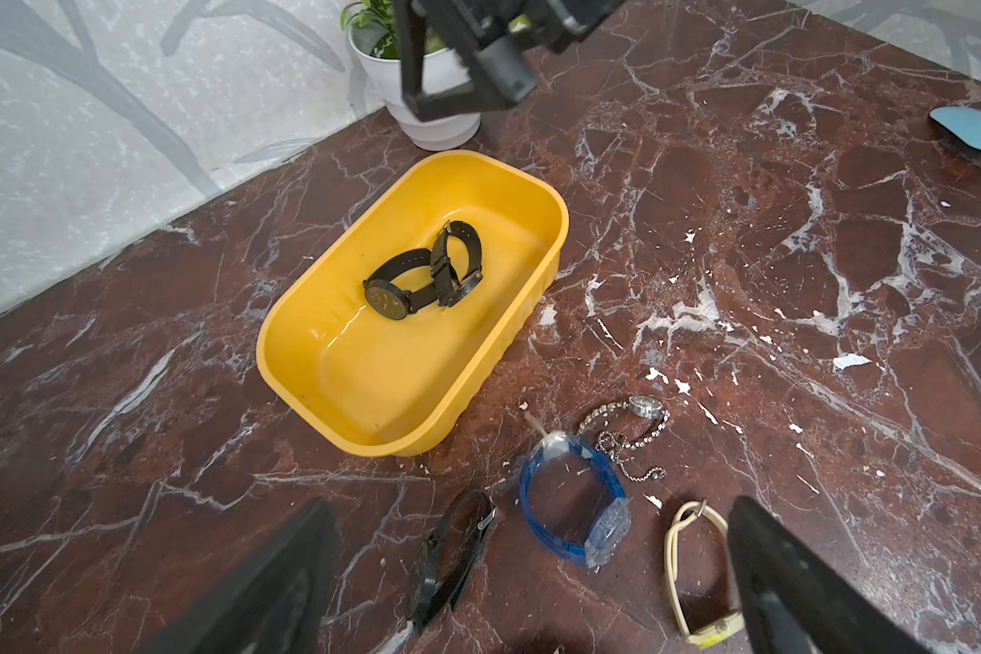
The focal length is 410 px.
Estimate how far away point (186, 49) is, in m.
0.413
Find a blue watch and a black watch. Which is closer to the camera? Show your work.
Blue watch: pixel (559, 444), depth: about 29.3 cm
Black watch: pixel (451, 286), depth: about 33.6 cm
Comparison: 29.3 < 33.6
Closer to the camera: blue watch
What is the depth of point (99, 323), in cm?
39.8
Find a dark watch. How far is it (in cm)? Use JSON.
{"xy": [438, 589], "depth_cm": 26.3}
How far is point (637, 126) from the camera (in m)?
0.475
